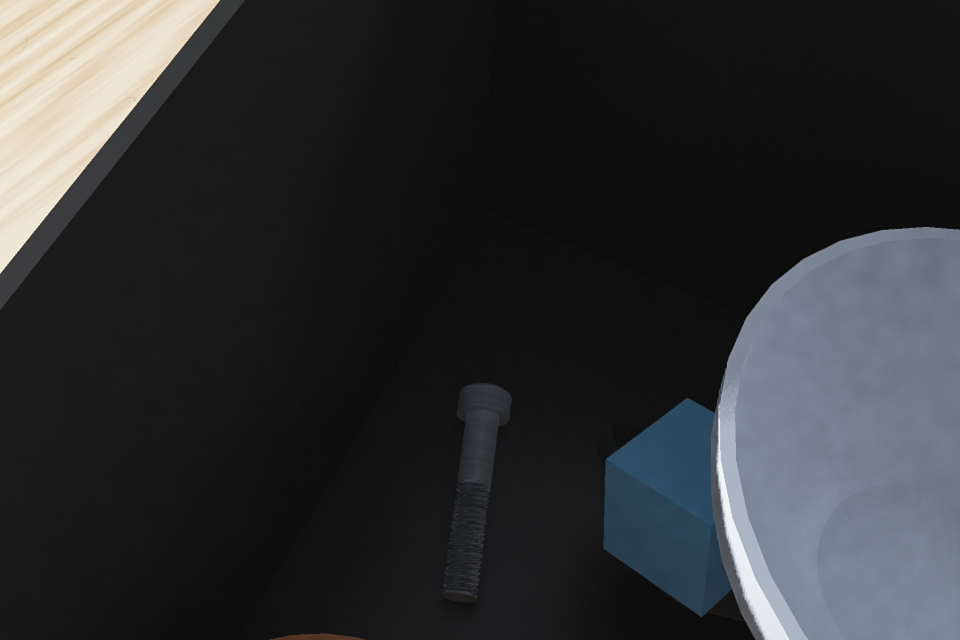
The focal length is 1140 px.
farther of the bolt at [473, 486] and the block at [668, 508]	the bolt
pixel [563, 48] depth estimate	35.4 cm
pixel [592, 178] depth from viewpoint	40.3 cm
